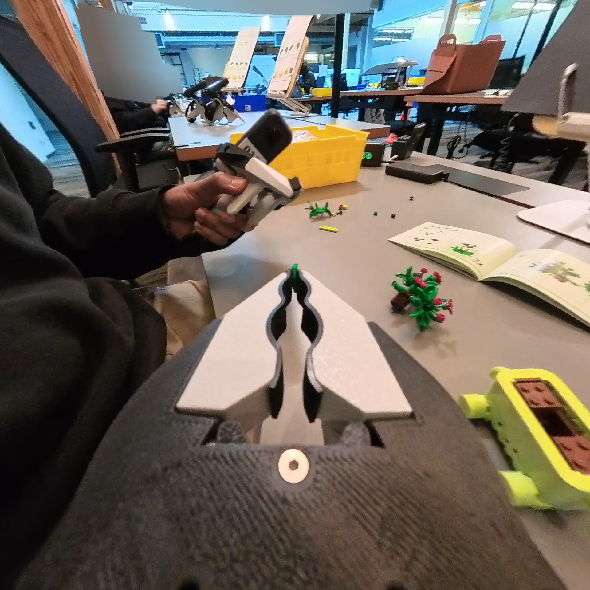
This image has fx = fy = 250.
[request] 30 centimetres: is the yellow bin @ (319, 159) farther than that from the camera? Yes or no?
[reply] yes
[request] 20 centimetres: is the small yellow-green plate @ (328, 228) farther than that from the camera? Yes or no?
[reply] yes
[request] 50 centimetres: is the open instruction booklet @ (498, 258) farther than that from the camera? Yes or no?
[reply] no
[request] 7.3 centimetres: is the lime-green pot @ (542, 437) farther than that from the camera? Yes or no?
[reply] yes
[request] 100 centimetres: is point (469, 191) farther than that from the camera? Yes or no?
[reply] no
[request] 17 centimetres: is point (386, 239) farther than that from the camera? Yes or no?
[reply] yes
